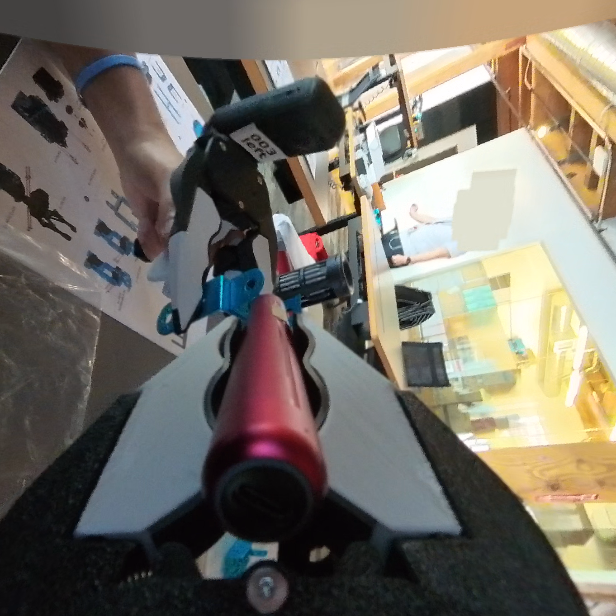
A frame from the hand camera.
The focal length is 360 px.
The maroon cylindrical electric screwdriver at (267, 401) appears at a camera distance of 6.4 centimetres.
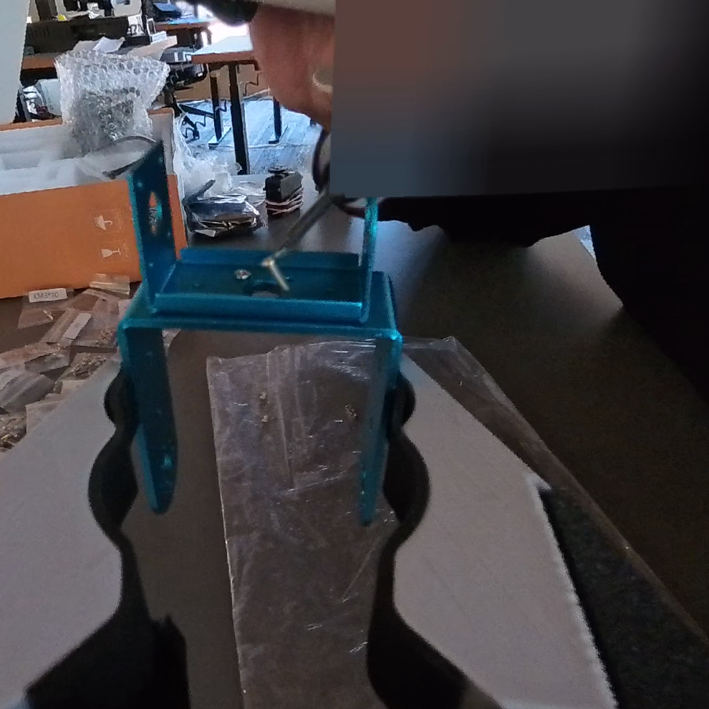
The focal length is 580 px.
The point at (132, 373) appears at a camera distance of 11.7 centimetres.
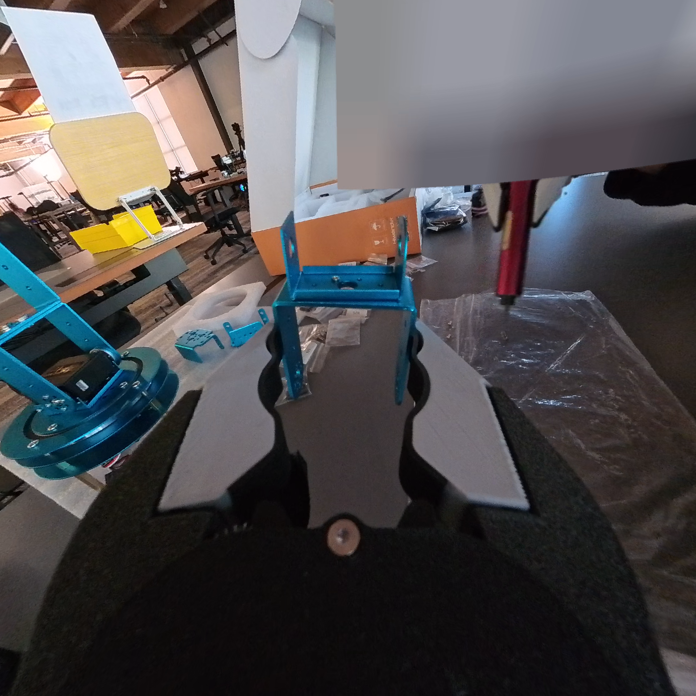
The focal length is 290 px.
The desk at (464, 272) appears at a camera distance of 40.0 centimetres.
